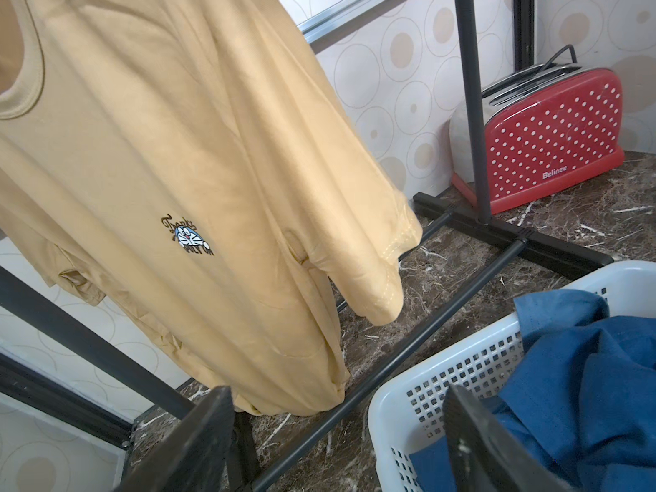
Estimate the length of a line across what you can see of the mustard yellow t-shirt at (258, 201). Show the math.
Physical span ≈ 29.2 cm
Opposite edges: (23, 48), (402, 295)
Span in pixels = sqrt((402 - 23)^2 + (295 - 48)^2) = 452 px
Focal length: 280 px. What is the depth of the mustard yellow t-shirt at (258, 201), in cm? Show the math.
Depth = focal length * physical span / span in pixels = 280 * 29.2 / 452 = 18.1 cm
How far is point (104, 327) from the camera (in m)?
0.52
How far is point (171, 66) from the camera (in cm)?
16.9
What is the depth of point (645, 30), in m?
0.51
